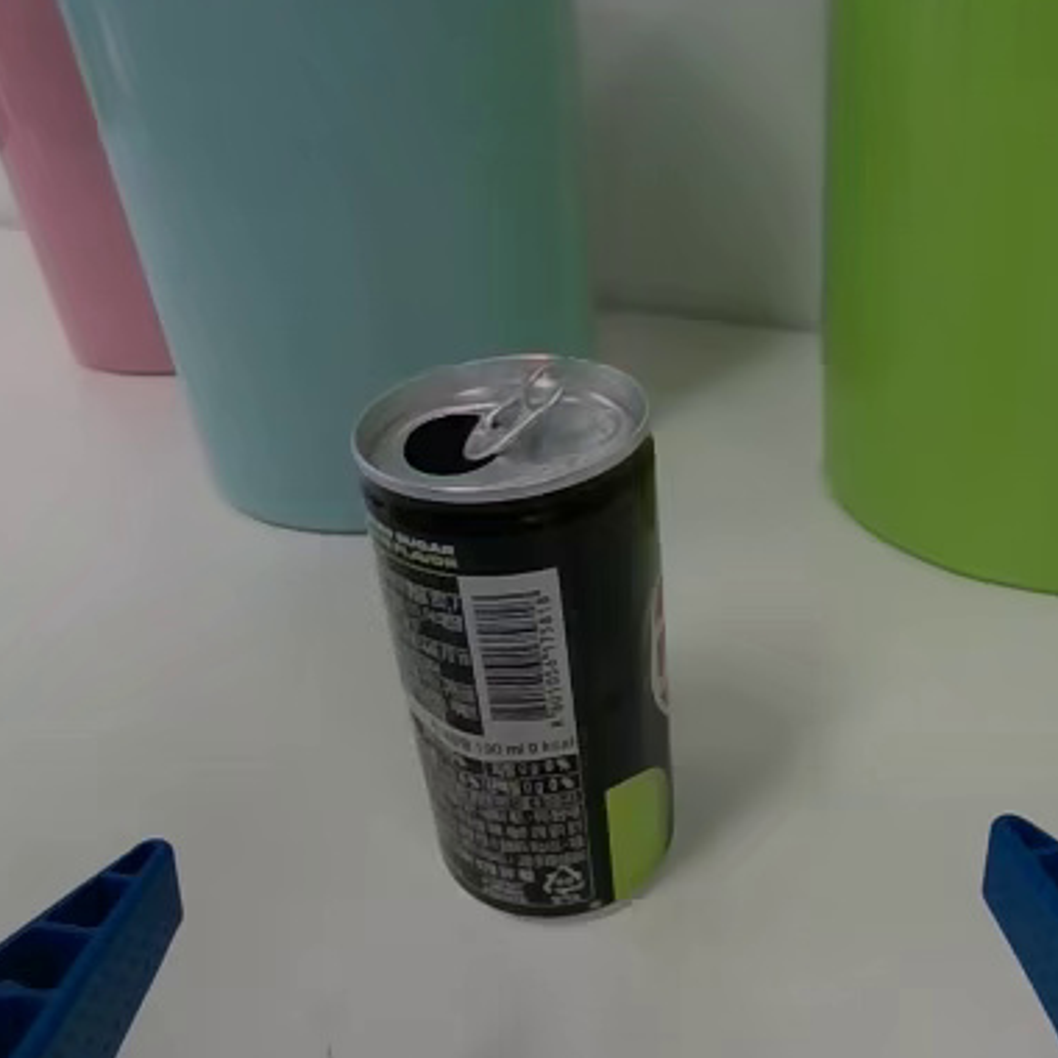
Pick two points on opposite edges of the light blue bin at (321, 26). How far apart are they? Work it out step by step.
Real span: about 13.8 cm
Edge pixels: (101, 120), (574, 98)
Span in the image = sqrt((574 - 101)^2 + (120 - 98)^2) = 474 px
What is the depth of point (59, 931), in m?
0.12
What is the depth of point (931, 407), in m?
0.29
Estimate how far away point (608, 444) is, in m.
0.18
